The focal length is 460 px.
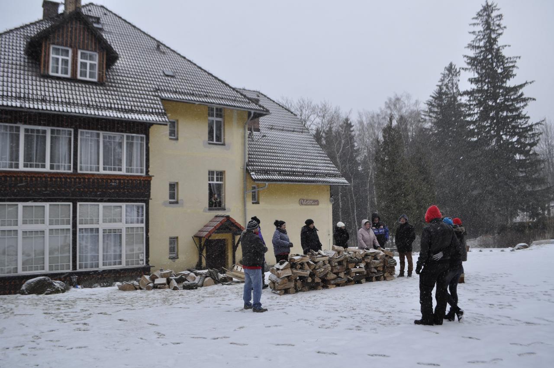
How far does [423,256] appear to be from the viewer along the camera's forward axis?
303 inches

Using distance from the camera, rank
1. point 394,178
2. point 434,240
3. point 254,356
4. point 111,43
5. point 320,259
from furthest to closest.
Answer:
1. point 394,178
2. point 111,43
3. point 320,259
4. point 434,240
5. point 254,356

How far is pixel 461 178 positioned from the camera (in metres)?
40.2

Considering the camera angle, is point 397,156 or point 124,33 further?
point 397,156

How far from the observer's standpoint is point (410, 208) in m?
31.3

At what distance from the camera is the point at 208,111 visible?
20.6m

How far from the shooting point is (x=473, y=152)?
39094 mm

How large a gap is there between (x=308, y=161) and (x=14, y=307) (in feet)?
52.1

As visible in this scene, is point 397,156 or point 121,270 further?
point 397,156

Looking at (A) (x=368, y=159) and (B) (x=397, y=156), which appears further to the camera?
(A) (x=368, y=159)

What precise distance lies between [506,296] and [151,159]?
45.5 ft

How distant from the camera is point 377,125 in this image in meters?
48.5

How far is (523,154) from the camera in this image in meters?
36.2

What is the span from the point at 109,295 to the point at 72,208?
4468 millimetres

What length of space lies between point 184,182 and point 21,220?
6515 mm

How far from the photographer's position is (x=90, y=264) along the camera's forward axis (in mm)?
16156

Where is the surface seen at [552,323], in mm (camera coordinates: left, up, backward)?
(-4623, -2338, -7641)

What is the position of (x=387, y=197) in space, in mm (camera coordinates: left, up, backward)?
(-7683, -951, -31812)

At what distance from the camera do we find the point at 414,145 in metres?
45.1

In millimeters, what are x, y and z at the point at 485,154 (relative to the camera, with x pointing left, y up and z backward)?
(-17071, 2424, -37281)

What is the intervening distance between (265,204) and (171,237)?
16.3 feet

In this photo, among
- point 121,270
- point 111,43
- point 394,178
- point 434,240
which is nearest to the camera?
point 434,240

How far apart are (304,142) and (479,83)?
2120cm
